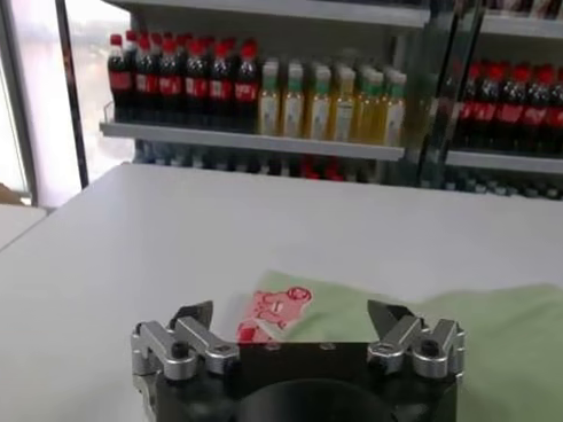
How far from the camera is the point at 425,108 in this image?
3.302 ft

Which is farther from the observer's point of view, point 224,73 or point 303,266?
point 224,73

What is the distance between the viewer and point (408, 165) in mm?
1088

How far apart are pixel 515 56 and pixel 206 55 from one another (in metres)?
1.083

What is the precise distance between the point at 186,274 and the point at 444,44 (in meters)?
0.891

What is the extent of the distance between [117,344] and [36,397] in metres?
0.057

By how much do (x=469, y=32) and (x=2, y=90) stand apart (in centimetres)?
192.6

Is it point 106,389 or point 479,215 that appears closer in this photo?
point 106,389

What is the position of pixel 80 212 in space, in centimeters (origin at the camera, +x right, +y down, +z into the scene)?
(-24.2, 0.2, 44.6)

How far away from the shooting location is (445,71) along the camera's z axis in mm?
944

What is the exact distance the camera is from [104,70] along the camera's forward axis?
161.2 centimetres

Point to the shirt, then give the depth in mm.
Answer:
(499, 345), 304 mm

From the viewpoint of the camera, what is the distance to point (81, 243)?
1.261ft

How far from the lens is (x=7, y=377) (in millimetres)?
238

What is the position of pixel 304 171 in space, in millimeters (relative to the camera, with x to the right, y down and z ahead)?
(72, -127, 1218)

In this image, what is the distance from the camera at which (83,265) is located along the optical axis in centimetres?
35.2

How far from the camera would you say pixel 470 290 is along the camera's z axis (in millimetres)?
375

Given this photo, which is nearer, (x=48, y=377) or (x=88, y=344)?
(x=48, y=377)
